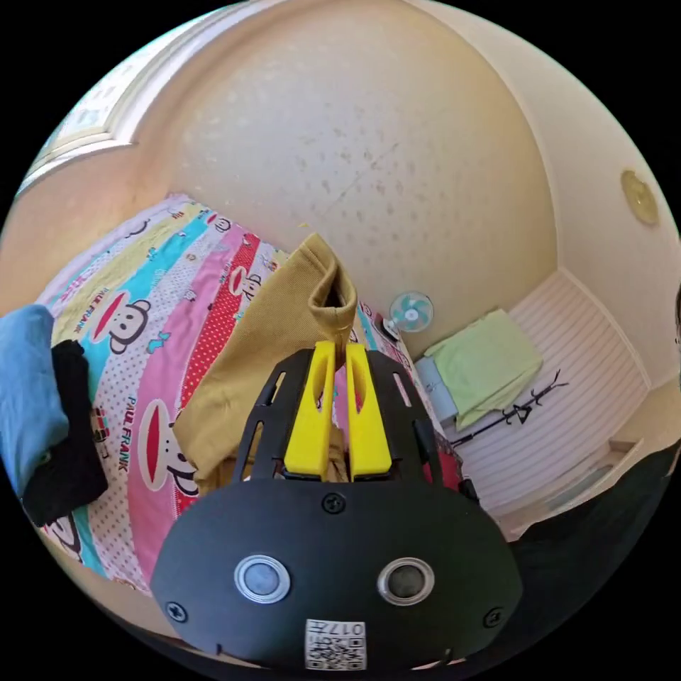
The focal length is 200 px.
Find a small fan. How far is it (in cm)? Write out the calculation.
Location: (412, 311)
Edge pixels: (390, 306), (432, 318)
Apparent span = √((432 - 390)² + (318 - 306)²) = 44 px
True span ≈ 36.5 cm
Distance from the camera = focal length × true span / apparent span = 200 × 36.5 / 44 = 165.9 cm
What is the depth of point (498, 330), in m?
2.03
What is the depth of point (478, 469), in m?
1.85
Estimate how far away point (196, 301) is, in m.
0.60
